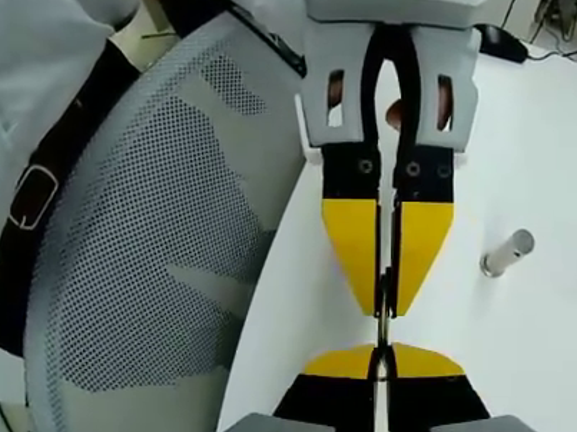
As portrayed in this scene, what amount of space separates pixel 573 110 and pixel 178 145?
47.8 centimetres

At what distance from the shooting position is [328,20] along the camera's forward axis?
116mm

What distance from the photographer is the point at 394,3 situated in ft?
0.309

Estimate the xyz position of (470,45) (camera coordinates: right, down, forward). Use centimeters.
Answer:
(7.4, -7.7, 10.0)

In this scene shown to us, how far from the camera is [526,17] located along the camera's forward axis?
1097mm

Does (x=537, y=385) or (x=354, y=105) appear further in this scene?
(x=537, y=385)

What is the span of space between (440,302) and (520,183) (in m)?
0.155

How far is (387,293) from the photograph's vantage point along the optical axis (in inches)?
4.53

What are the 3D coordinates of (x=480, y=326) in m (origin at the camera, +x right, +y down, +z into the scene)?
(0.153, 0.095, 0.201)

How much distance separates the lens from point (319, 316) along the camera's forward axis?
0.241 metres

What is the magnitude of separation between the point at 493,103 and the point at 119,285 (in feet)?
1.424

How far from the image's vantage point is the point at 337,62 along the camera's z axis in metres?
0.117

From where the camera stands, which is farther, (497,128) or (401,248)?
(497,128)

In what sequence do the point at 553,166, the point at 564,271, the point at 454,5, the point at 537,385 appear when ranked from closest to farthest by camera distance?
the point at 454,5, the point at 537,385, the point at 564,271, the point at 553,166

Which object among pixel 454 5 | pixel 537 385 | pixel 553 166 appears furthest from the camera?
pixel 553 166

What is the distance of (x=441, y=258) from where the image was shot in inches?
9.22

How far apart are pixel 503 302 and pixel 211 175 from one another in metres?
0.279

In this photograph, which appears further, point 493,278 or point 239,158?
point 239,158

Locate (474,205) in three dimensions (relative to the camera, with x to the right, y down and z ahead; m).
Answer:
(0.172, -0.010, 0.245)

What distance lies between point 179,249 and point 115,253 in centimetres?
6.0

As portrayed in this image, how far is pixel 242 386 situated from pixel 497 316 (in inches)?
8.95

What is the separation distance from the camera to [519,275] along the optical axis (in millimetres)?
207

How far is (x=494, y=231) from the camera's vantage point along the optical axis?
230mm
